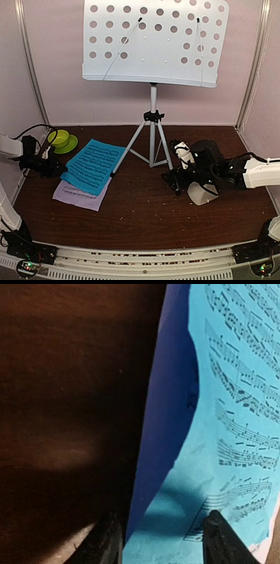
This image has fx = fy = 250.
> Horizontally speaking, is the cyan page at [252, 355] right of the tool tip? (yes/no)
yes
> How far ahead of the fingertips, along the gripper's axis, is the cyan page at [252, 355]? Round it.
4 inches
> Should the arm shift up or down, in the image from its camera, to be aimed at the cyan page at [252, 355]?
up
